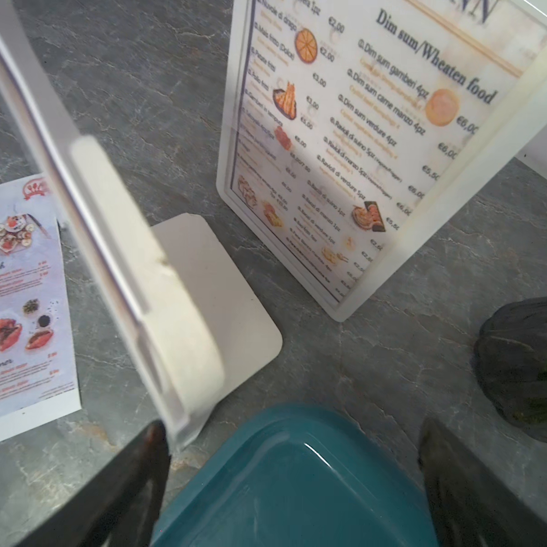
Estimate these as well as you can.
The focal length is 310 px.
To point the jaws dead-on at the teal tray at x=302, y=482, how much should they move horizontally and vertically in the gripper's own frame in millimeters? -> Right by 6 millimeters, down by 141 millimeters
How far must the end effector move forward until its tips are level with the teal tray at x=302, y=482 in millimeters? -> ~70 millimeters
